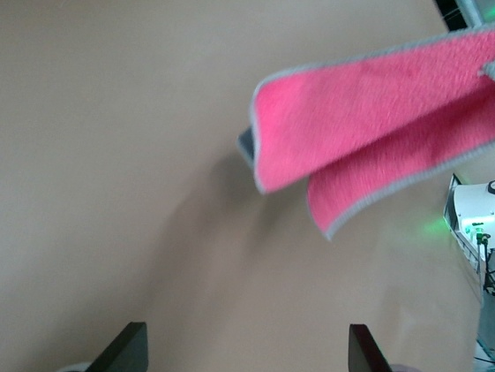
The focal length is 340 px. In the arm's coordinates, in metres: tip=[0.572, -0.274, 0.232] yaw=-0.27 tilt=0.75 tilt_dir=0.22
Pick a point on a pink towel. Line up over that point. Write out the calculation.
Pink towel: at (367, 126)
Where the gripper would land: (112, 308)
Gap right in the picture ≈ 0.109 m
Gap up in the picture ≈ 0.138 m
Picture right, in the arm's axes = (cos(yaw), sin(yaw)) = (cos(-0.27), sin(-0.27)) = (0.964, -0.267)
Picture up, in the arm's axes = (-sin(yaw), cos(yaw)) = (0.267, 0.964)
Move = gap right × picture right + gap up × picture up = 0.109 × (0.964, -0.267) + 0.138 × (0.267, 0.964) = (0.142, 0.104) m
Goal = tip + move = (0.572, -0.274) + (0.142, 0.104) = (0.714, -0.170) m
Distance to move = √(0.142² + 0.104²) = 0.176 m
Already lined up (within 0.02 m)? 0.176 ≥ 0.02, so no
